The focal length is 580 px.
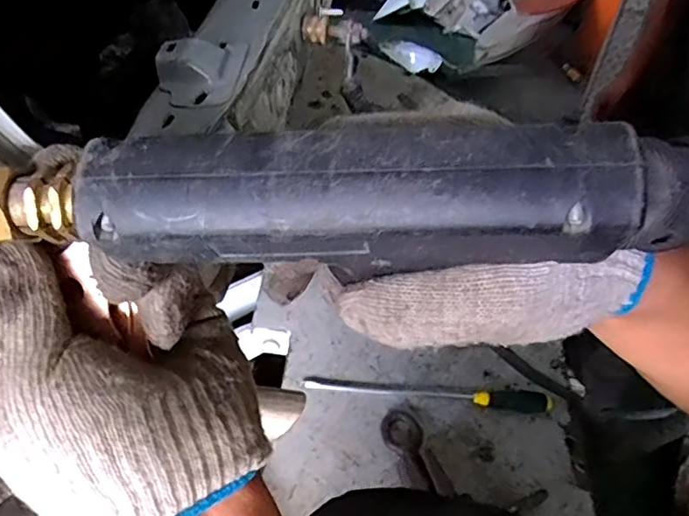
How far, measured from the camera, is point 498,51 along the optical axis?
2617 millimetres

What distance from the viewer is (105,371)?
200 mm

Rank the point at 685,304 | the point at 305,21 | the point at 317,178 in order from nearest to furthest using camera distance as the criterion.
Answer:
the point at 317,178
the point at 685,304
the point at 305,21

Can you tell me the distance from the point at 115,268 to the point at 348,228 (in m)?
0.088

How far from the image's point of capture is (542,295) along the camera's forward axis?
0.199m

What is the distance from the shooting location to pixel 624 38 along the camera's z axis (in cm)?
210.3

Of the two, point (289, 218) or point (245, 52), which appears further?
point (245, 52)

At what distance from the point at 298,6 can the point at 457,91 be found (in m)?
2.329

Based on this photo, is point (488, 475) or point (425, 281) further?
point (488, 475)

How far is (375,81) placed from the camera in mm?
1606

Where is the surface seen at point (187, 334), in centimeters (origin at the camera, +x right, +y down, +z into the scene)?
(-6.4, 3.1, 23.9)

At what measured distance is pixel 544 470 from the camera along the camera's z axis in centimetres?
90.2

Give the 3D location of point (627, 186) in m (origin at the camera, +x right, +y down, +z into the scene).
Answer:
(0.077, -0.019, 0.158)

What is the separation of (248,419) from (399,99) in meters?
1.444

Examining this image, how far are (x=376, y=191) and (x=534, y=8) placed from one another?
2.818 m

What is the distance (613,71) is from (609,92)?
1.134 meters

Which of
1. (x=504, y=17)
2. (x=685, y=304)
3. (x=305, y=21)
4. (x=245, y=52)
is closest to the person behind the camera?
(x=685, y=304)

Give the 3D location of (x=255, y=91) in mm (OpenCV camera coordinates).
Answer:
(-64, -121, 423)

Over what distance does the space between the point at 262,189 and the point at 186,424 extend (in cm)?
9.2

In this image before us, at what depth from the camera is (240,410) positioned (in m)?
0.225

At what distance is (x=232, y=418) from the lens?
0.724 feet

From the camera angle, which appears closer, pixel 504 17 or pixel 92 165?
pixel 92 165

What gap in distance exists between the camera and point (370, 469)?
0.885 m
